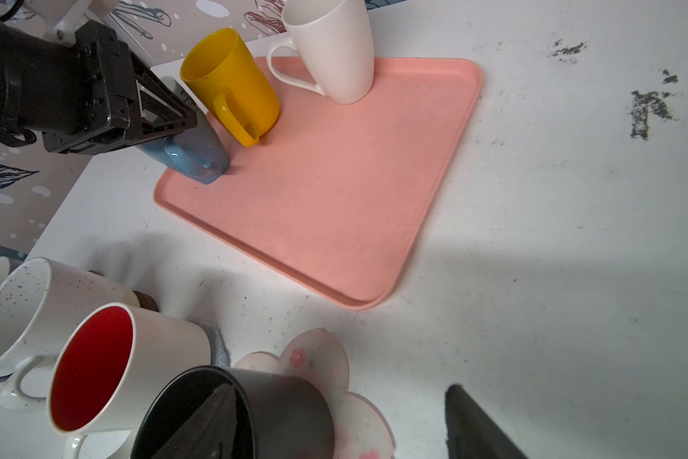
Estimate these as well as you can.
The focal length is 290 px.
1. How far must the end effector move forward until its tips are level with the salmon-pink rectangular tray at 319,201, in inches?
Estimated 8.9 in.
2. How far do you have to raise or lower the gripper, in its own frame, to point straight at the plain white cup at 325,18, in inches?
It's 5.3 in up in the gripper's frame.
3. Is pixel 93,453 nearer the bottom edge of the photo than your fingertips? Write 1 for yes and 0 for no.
1.
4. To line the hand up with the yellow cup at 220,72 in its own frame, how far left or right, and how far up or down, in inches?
Move 4.8 in to the left and 3.8 in up.
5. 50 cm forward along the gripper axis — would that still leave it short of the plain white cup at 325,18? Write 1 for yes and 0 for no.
0
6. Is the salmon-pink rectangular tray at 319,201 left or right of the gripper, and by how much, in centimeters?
1.8 cm to the left or so.
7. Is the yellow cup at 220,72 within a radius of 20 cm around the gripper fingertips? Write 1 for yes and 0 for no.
0
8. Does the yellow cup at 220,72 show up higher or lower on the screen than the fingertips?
The yellow cup at 220,72 is higher in the photo.
